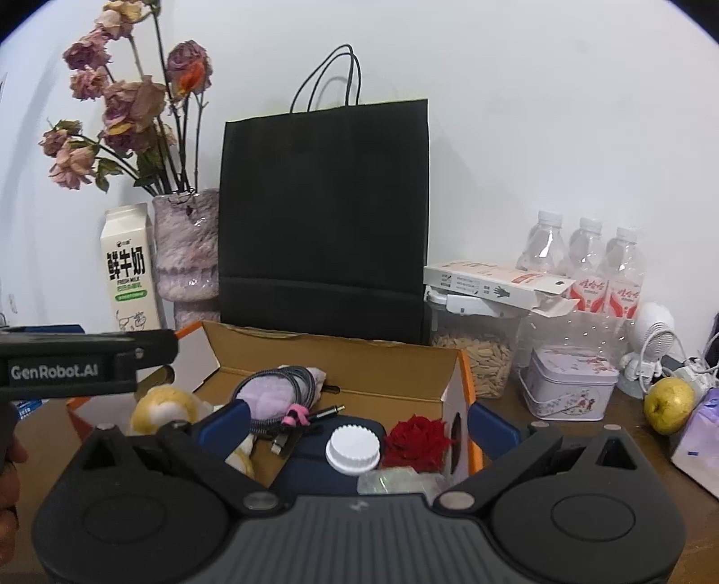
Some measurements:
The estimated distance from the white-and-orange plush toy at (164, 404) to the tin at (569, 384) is 37.1 cm.
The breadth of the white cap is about 4.1 cm.
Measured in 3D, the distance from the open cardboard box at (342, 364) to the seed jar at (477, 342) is 15.2 cm.
